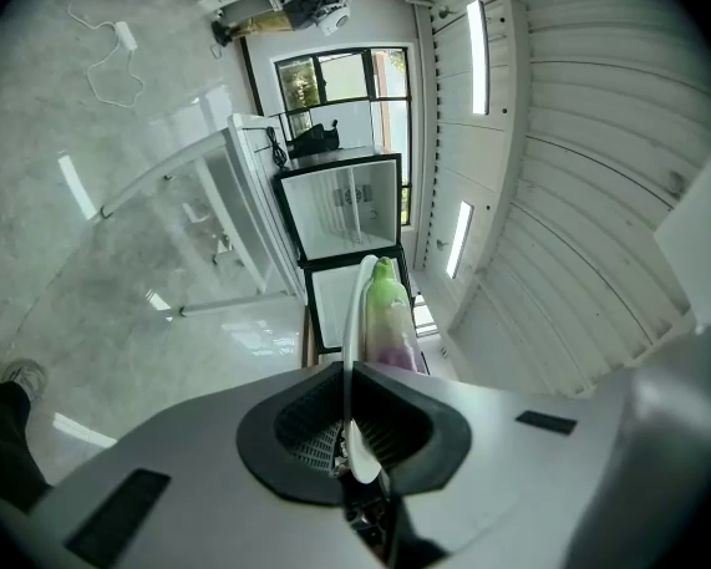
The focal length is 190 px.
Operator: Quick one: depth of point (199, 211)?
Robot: I'd estimate 3.5 ft.
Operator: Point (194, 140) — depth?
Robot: 3.1 ft.
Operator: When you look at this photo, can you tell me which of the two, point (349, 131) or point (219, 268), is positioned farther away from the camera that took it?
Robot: It would be point (349, 131).
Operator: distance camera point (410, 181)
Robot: I'd say 11.5 ft.
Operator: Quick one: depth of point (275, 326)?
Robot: About 7.0 ft.
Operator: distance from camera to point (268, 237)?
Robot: About 2.0 ft.
